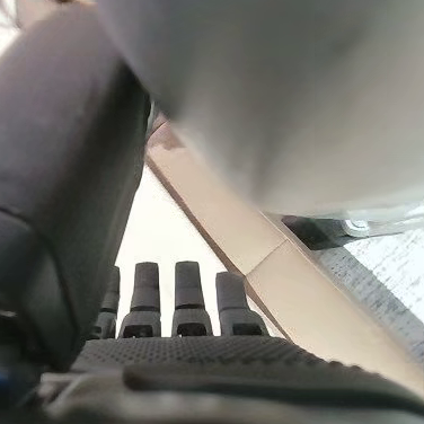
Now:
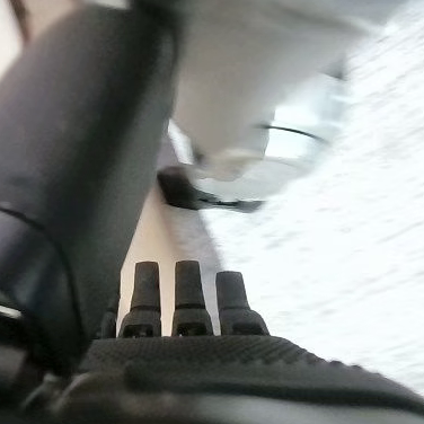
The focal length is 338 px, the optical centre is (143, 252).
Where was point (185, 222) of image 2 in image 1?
[331, 264]
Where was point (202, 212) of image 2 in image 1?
[346, 249]
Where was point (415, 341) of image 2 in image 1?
out of view
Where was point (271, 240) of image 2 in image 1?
out of view
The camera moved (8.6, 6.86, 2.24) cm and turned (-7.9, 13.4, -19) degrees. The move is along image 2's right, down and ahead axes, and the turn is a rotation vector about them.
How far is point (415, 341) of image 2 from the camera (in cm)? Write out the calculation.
Same point in image 1: out of view, so can't triangulate
Estimated depth ≈ 53.1 cm
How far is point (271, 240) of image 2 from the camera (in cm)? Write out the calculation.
Same point in image 1: out of view, so can't triangulate
Estimated depth ≈ 56.2 cm
